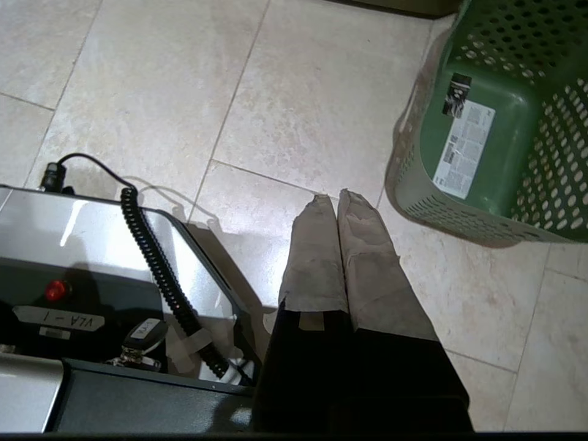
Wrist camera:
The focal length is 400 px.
What's the as-the-crow-flies distance from the perforated green plastic laundry basket at pixel 553,122 to the point at 388,88, in centimeters? Roughly is fine. Reply in plain English.
=> The perforated green plastic laundry basket at pixel 553,122 and the point at 388,88 sit about 31 centimeters from each other.
depth of the point at 90,293
[centimeters] Roughly is fine. Reply in plain English.
=> The camera sees the point at 90,293 at a depth of 51 centimeters.
Between the point at 171,265 and the point at 388,88, what's closest to the camera? Reply in plain English.
=> When the point at 171,265 and the point at 388,88 are compared by distance to the camera, the closer is the point at 171,265.
what is distance of the perforated green plastic laundry basket at pixel 553,122 to the camera
[centimeters] Roughly is fine. Reply in plain English.
=> The perforated green plastic laundry basket at pixel 553,122 sits 70 centimeters from the camera.
Tell me the distance from the camera to the point at 107,179. [centimeters] Roughly is fine. Reply in plain English.
=> From the viewpoint of this photo, the point at 107,179 is 79 centimeters away.
